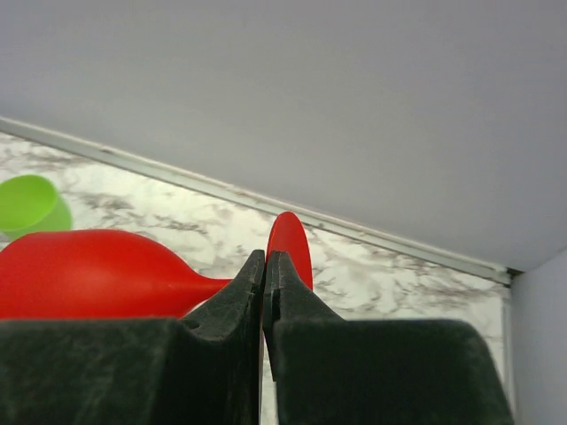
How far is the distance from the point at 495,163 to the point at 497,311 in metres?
0.277

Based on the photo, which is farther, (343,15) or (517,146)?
(517,146)

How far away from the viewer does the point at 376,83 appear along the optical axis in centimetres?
40.8

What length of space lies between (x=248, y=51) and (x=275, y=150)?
166 mm

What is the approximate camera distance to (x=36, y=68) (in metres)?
0.556

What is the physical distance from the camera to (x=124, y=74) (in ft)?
1.681

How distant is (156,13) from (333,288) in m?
0.463

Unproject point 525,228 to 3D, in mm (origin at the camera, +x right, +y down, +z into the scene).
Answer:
(377, 23, 540)

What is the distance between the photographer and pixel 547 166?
1.424 feet

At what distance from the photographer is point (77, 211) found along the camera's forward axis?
1.991ft

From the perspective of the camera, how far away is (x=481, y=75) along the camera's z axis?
36.4 cm

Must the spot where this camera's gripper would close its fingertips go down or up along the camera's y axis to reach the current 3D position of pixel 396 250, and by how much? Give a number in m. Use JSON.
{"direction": "down", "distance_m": 0.047}

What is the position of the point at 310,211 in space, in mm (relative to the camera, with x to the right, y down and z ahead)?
(47, -6, 652)

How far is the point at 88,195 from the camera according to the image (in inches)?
24.65

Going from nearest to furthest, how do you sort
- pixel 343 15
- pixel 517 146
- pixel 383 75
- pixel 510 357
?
pixel 343 15 → pixel 383 75 → pixel 517 146 → pixel 510 357

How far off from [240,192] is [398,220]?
0.292 m

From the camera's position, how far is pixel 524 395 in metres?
0.528

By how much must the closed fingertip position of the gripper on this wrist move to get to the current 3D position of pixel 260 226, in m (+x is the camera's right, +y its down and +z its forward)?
(-0.037, 0.003, 0.477)

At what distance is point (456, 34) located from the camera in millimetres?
338

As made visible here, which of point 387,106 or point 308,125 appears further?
point 308,125

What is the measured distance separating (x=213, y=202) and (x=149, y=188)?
124 mm

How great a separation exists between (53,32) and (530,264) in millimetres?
844

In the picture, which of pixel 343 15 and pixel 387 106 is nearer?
pixel 343 15

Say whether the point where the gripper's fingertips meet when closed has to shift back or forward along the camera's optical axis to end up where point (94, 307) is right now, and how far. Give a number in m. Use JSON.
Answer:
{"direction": "forward", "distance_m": 0.026}

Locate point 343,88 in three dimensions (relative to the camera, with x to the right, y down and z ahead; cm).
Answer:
(7.1, -15.4, 42.6)

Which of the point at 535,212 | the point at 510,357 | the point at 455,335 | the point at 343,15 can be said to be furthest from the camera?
the point at 510,357

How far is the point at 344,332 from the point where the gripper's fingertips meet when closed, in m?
0.116
